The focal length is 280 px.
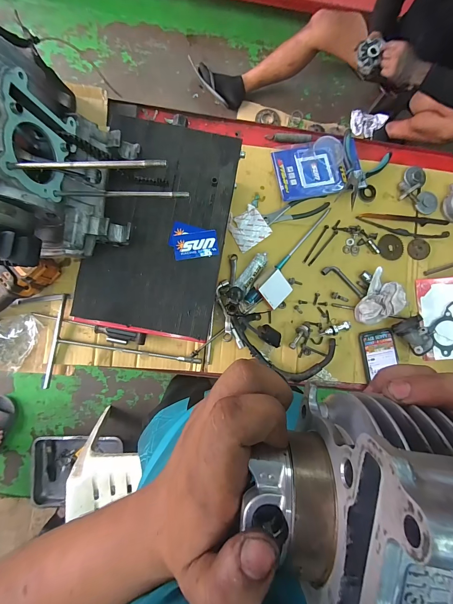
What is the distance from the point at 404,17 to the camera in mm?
1058

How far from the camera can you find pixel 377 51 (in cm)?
96.0

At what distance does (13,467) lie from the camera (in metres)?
1.283

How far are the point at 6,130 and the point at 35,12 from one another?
6.010 ft

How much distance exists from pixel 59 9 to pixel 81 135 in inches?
66.77

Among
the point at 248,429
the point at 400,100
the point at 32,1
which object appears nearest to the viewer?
the point at 248,429

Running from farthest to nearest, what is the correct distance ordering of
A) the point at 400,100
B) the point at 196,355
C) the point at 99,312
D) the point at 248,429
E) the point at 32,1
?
the point at 32,1 → the point at 400,100 → the point at 196,355 → the point at 99,312 → the point at 248,429

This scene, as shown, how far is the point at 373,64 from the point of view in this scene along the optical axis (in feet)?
3.190

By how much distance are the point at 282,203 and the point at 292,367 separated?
1.249 feet

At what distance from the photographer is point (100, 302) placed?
18.37 inches

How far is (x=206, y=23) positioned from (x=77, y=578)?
198.0cm

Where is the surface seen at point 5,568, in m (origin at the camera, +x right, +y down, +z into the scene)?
(-0.172, 0.207, 0.217)

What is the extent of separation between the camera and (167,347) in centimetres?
62.0

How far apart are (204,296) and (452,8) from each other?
4.401ft

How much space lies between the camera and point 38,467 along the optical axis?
124.8cm

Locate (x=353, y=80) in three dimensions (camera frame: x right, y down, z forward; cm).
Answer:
(60.9, -106.3, 134.1)

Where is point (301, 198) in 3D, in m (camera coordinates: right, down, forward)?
(0.175, -0.241, 0.652)

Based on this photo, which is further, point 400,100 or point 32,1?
point 32,1

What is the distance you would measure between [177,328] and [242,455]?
1.173 feet

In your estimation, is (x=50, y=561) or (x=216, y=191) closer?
(x=50, y=561)

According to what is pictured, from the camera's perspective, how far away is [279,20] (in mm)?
1382

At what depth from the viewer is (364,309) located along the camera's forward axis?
617 mm

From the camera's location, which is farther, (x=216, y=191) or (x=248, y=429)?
(x=216, y=191)
